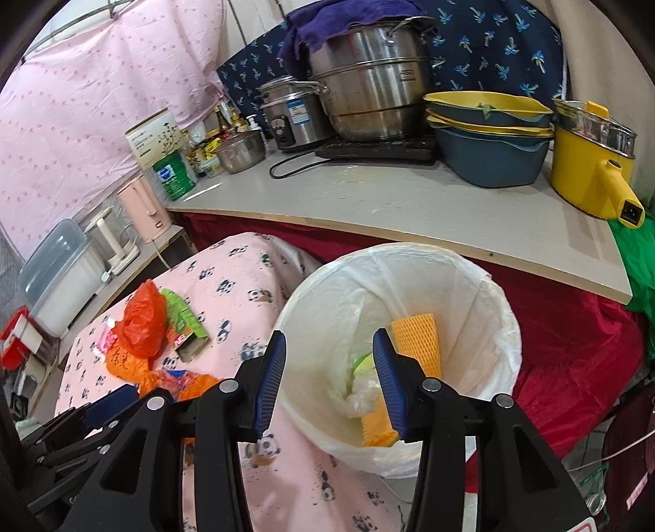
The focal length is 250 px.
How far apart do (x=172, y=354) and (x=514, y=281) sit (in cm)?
46.8

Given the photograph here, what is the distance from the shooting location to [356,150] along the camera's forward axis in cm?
49.0

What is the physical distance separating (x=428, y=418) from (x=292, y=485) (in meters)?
0.165

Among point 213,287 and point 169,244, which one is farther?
point 169,244

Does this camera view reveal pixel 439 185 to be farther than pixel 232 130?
No

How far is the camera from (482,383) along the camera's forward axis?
206 mm

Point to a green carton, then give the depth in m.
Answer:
(184, 318), 0.325 m

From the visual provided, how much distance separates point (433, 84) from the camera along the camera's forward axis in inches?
15.56

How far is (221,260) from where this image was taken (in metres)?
0.432

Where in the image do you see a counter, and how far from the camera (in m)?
(409, 213), 0.334 m

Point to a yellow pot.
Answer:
[589,172]

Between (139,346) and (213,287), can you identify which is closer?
(139,346)

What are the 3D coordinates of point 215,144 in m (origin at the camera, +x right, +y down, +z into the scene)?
(-0.512, -0.585, 0.948)

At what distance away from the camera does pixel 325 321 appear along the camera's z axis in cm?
33.7

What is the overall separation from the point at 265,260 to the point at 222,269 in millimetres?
79

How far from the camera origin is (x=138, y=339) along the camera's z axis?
268 millimetres

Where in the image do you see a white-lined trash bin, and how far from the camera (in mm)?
[503, 311], 197 mm

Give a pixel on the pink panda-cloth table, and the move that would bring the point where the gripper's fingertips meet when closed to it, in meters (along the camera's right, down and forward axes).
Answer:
[233,265], offset (-0.161, -0.052, 0.274)

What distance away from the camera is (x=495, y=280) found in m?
0.263

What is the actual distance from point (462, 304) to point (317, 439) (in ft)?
0.740

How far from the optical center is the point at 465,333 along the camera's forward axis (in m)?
0.290

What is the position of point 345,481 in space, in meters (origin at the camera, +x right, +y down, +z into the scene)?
(0.016, 0.208, 0.193)

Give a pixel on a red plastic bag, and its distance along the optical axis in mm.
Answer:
(141,323), 275 mm
